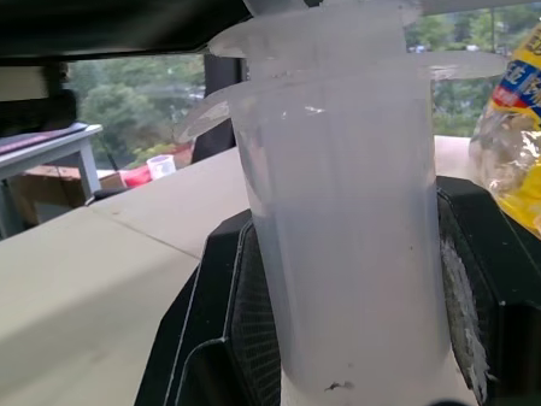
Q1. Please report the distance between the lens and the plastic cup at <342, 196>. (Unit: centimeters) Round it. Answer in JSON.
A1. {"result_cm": 8}

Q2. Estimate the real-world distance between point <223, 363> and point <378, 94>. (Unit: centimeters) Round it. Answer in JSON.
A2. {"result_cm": 5}

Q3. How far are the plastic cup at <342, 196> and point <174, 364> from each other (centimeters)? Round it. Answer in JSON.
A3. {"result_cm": 4}

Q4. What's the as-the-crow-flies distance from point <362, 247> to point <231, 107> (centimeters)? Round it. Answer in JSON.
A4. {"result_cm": 3}

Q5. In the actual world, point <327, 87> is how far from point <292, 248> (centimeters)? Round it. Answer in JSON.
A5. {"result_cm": 3}

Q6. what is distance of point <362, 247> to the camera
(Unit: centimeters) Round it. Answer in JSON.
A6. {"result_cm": 8}

